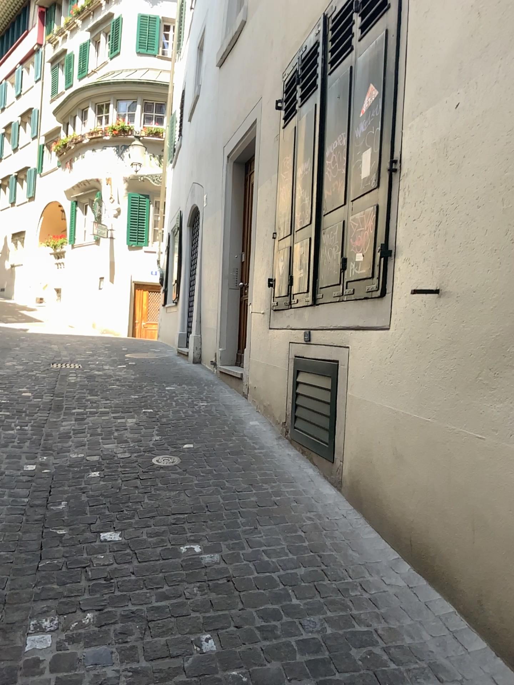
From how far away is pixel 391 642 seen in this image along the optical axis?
209 cm

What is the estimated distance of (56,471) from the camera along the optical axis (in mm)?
3570

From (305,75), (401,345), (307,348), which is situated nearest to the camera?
(401,345)

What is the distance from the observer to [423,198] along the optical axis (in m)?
2.58

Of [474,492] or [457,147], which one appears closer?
[474,492]

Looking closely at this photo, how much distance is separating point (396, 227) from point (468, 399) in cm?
102

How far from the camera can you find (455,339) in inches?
90.8

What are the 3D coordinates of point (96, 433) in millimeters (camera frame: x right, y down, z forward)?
(-1231, 708, 4359)

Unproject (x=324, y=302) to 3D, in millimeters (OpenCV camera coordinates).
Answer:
(442, -256, 3842)

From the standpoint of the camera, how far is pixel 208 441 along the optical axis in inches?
168

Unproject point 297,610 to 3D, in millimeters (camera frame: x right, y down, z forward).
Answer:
(154, 1060, 2252)

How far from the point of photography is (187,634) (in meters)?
2.08

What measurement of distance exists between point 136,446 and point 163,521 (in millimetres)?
1213

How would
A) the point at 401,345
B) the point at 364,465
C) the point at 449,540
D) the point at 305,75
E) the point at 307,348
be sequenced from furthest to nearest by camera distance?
the point at 305,75 > the point at 307,348 > the point at 364,465 > the point at 401,345 > the point at 449,540

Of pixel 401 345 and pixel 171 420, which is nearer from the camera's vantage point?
pixel 401 345

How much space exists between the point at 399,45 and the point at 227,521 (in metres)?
2.62

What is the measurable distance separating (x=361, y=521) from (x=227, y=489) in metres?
0.82

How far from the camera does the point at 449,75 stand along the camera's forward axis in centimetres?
240

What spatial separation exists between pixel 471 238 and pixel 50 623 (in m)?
2.15

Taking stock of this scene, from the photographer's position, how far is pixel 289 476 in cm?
365

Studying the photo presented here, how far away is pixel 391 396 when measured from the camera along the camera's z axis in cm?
284

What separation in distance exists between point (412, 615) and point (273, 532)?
0.84m

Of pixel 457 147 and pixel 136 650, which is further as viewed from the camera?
pixel 457 147
